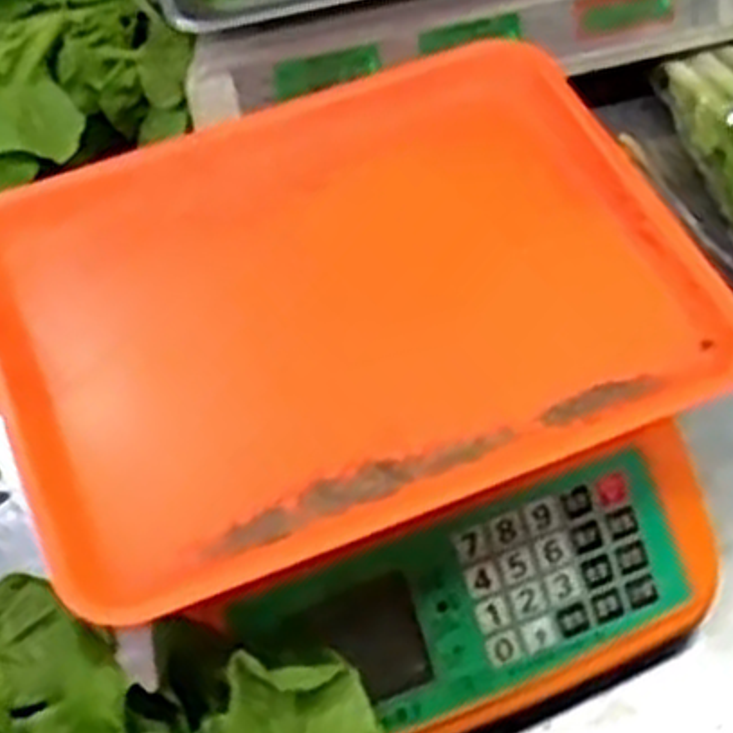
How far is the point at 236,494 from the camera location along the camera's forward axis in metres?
0.670

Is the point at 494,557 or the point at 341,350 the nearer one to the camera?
the point at 494,557

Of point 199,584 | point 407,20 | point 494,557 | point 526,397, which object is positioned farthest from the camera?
point 407,20

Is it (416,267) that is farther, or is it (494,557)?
(416,267)

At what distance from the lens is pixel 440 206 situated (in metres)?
0.654

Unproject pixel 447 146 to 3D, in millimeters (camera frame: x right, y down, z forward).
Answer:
(39, -106, 654)

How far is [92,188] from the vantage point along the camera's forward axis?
663 mm

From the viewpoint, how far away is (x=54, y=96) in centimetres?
81.3

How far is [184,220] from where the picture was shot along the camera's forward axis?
671 mm

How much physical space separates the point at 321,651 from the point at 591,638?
4.71 inches

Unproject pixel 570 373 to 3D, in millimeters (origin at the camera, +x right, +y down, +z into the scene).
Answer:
(94, 3, 629)

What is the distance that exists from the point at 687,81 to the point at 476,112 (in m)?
0.201

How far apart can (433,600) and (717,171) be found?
0.315m

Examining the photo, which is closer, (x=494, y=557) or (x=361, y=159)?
(x=494, y=557)

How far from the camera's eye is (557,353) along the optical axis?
637mm

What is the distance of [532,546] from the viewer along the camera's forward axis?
0.580 metres

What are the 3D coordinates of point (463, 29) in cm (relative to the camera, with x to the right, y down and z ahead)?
(5.6, -19.2, 77.4)

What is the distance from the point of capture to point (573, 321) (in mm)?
636

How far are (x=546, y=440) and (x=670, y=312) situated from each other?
9.6 cm

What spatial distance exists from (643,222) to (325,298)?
6.28 inches

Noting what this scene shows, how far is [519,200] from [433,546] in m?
0.176

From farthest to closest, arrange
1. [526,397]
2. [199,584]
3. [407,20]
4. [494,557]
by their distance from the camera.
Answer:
[407,20] > [526,397] > [494,557] > [199,584]

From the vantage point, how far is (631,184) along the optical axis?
0.622m
